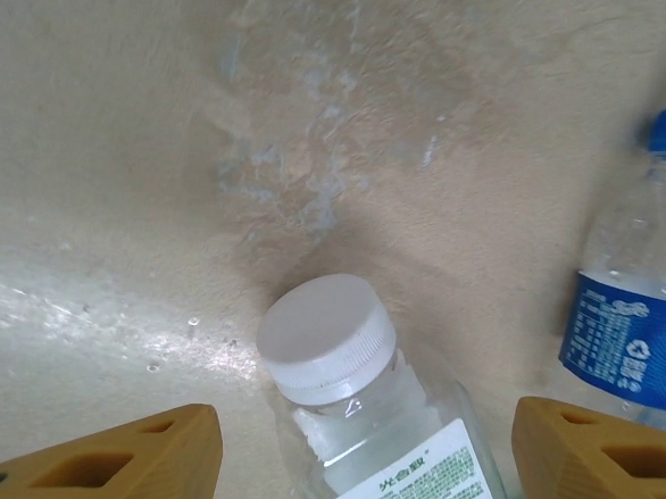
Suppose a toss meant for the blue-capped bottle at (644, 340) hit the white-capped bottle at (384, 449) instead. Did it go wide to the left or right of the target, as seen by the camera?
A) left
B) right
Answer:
A
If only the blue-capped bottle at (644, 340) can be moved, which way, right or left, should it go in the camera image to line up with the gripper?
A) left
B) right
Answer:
A
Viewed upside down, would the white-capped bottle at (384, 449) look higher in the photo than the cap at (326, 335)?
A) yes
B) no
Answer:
A
